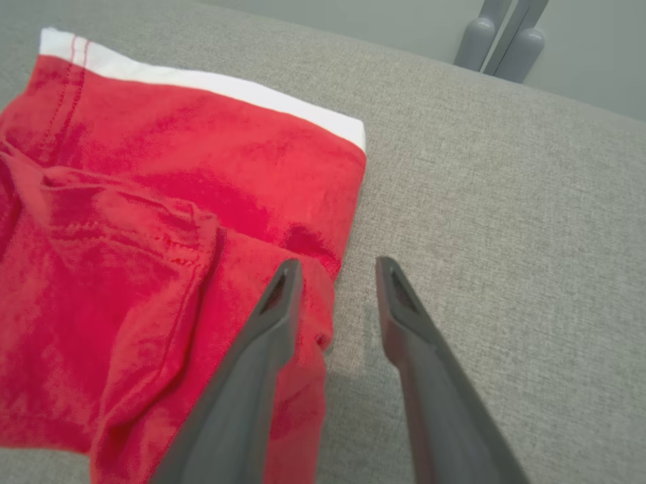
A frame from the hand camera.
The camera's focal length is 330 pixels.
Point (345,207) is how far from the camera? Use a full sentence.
Point (345,207) sits 0.163 m from the camera.
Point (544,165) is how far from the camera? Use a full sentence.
Point (544,165) sits 0.194 m from the camera.
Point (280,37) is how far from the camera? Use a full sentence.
Point (280,37) sits 0.249 m from the camera.
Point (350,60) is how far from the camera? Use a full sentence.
Point (350,60) sits 0.237 m from the camera.
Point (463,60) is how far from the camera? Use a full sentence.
Point (463,60) sits 0.497 m from the camera.
